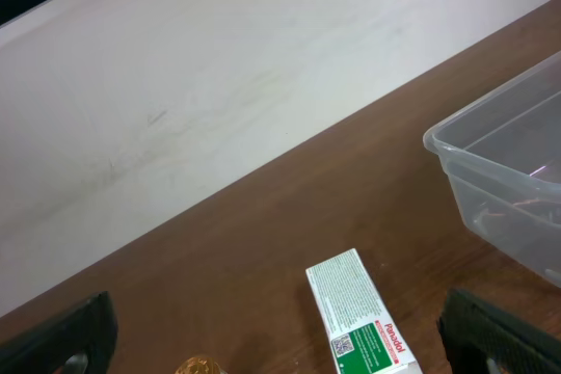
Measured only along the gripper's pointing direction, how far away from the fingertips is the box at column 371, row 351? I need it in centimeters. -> 8.4
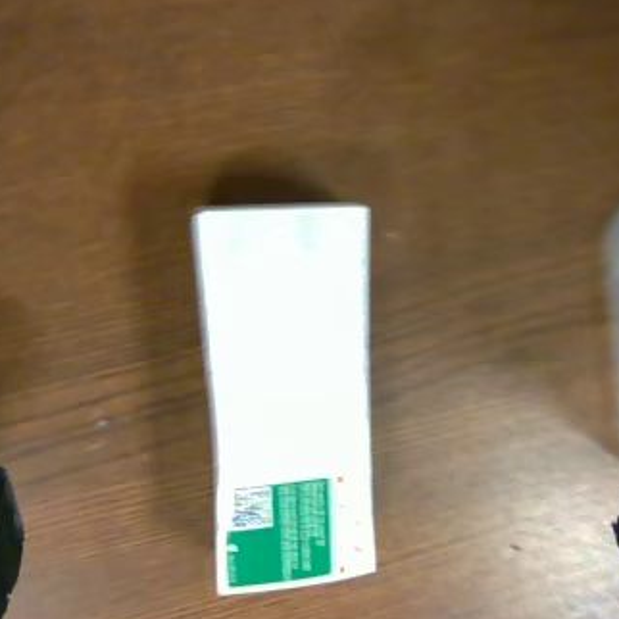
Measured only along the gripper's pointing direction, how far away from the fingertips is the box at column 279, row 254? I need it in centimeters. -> 10.0
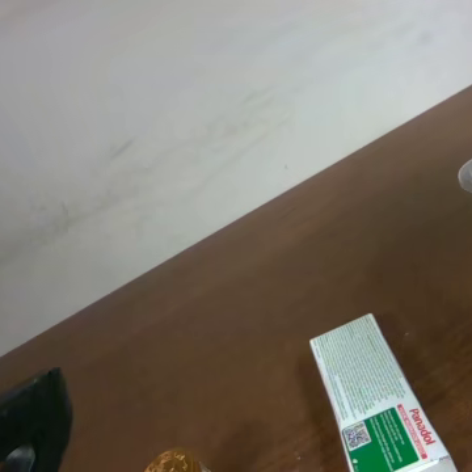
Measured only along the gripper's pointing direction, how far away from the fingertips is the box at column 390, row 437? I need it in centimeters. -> 8.8
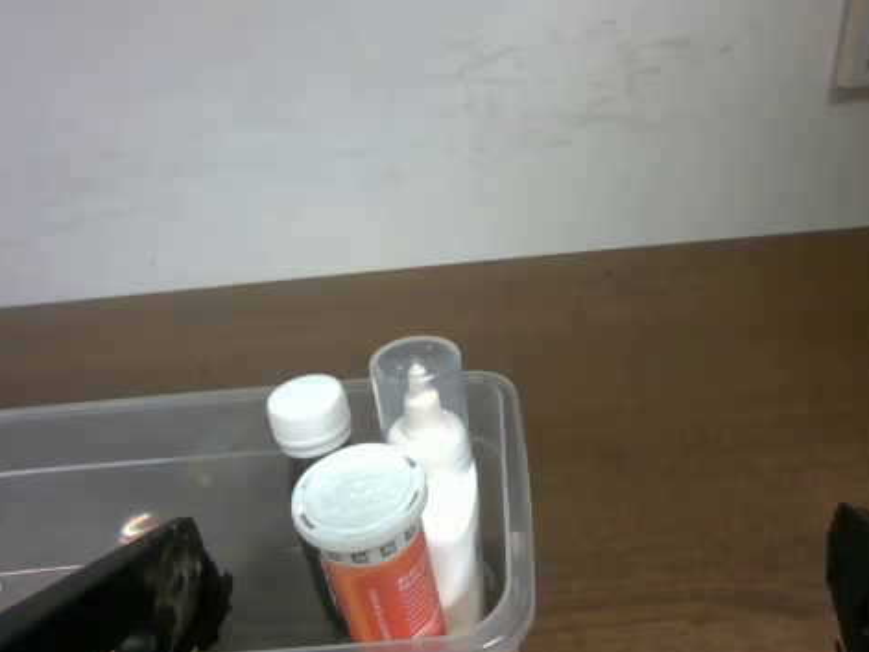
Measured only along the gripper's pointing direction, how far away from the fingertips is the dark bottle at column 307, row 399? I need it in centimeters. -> 12.5
